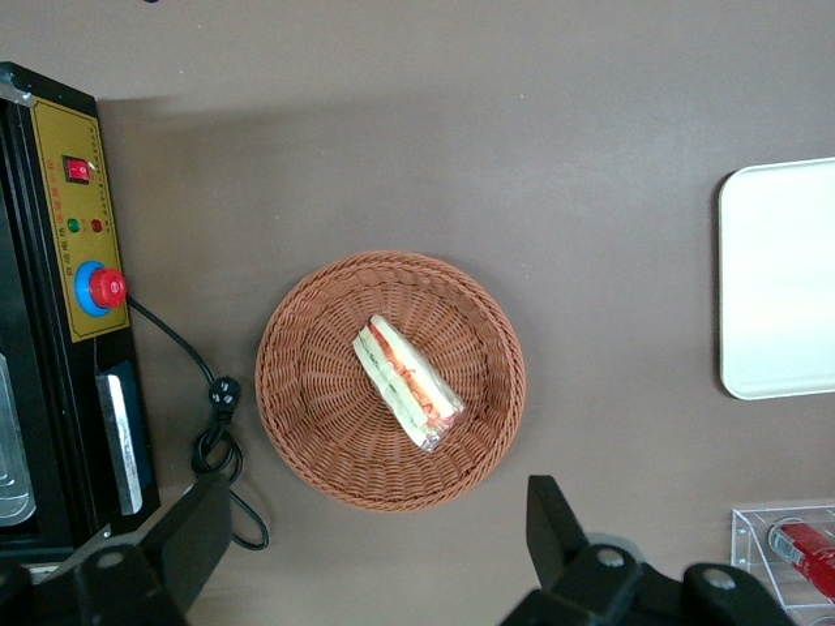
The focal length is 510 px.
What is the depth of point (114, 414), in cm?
52.1
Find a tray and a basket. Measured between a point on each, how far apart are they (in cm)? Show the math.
Tray: at (780, 282), depth ≈ 57.0 cm
Basket: at (320, 416), depth ≈ 59.9 cm
Difference across the image ≈ 55.0 cm
Depth difference = 59.9 − 57.0 = 2.9 cm
Total distance = √(difference across the image² + depth difference²) = √(55.0² + 2.9²) = 55.1 cm
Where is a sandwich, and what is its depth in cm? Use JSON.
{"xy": [407, 384], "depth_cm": 49.9}
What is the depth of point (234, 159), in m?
0.56
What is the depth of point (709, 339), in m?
0.58
